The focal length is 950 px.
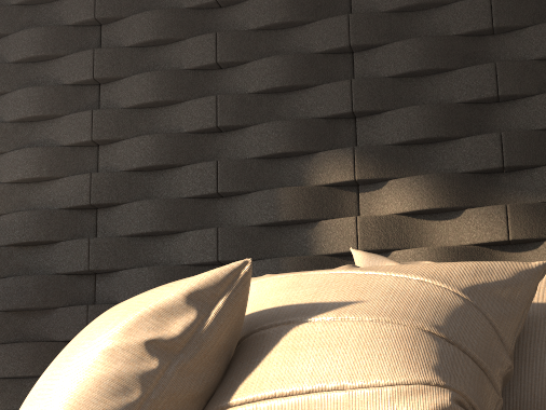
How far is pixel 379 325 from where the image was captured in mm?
1512

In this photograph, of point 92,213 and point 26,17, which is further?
point 26,17

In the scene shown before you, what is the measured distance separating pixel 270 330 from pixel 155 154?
1.30 meters

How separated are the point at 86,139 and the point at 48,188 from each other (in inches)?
7.7

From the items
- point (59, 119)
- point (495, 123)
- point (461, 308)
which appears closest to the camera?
point (461, 308)

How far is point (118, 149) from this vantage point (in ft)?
9.42

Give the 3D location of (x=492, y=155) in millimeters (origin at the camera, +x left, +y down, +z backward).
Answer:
(-586, -130, -2535)

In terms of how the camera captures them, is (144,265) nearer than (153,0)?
Yes

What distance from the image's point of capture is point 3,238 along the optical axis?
9.49ft

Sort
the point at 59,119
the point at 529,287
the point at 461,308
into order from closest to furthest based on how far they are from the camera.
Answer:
the point at 461,308 < the point at 529,287 < the point at 59,119

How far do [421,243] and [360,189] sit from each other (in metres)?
0.23

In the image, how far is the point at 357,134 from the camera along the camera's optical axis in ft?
8.85

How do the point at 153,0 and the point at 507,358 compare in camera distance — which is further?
the point at 153,0

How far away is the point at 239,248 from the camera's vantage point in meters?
2.67

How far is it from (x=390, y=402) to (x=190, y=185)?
1466 mm

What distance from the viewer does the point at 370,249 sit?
2566 millimetres

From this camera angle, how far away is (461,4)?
2670mm

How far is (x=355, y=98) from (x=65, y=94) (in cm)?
92

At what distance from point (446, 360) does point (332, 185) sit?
1235 mm

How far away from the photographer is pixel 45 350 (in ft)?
9.05

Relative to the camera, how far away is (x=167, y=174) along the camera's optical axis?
282 centimetres

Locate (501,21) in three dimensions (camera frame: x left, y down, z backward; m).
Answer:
(-0.63, -0.50, -2.62)

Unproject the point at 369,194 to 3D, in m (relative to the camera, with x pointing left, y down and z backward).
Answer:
(-0.27, -0.03, -2.64)
